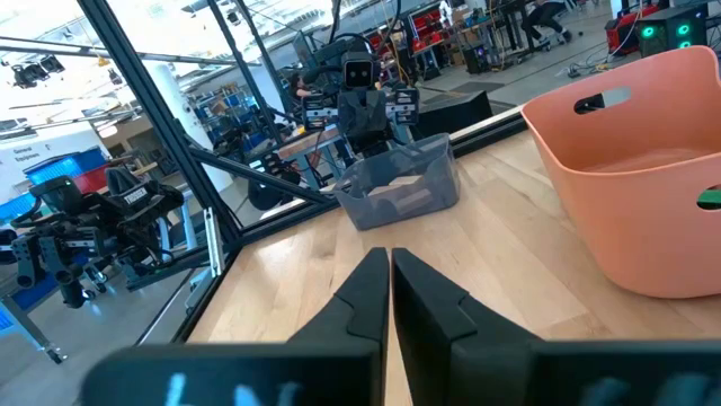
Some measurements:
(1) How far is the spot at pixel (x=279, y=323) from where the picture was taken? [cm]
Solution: 44.6 cm.
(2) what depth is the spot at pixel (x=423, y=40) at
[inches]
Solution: 213.5 in.
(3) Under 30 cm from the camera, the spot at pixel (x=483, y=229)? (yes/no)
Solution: No.
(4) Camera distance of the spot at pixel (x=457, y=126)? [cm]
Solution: 249.1 cm.
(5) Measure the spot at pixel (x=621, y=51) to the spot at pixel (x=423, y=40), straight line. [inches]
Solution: 101.6 in.
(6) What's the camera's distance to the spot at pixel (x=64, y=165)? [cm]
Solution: 338.2 cm.
